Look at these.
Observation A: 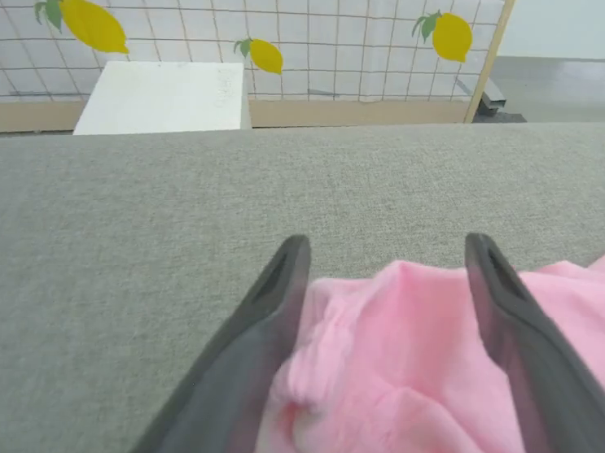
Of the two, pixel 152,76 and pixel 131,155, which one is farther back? pixel 152,76
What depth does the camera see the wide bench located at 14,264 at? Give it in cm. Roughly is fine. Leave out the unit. 20
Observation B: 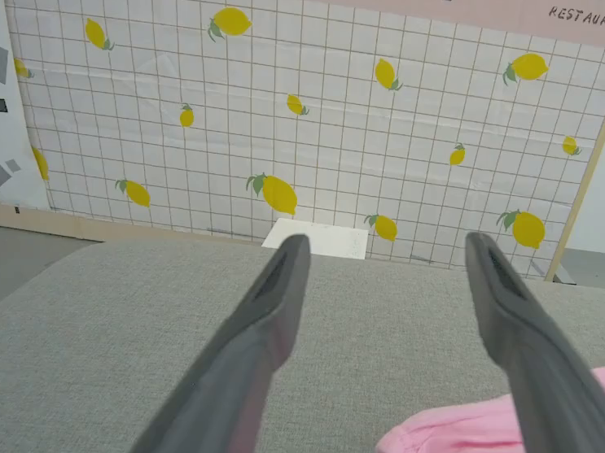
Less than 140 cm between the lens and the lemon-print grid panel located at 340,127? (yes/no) yes
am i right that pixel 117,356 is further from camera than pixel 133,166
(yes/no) no
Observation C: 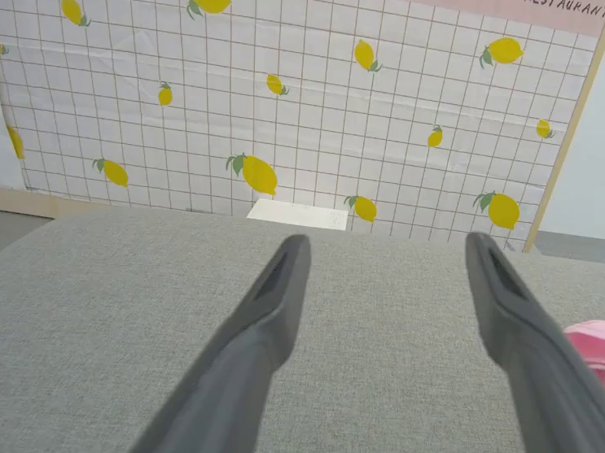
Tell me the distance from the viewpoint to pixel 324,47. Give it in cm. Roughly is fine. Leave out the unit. 81
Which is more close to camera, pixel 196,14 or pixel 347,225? pixel 196,14
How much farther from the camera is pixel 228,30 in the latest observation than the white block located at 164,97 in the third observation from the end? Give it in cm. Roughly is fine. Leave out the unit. 17
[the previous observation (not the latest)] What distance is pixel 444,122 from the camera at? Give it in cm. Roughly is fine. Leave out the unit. 80
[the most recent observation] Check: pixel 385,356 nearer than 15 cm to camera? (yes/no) no
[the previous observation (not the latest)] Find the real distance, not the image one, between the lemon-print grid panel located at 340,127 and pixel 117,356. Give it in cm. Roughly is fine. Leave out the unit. 65
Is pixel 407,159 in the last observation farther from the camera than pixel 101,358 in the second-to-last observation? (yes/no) yes
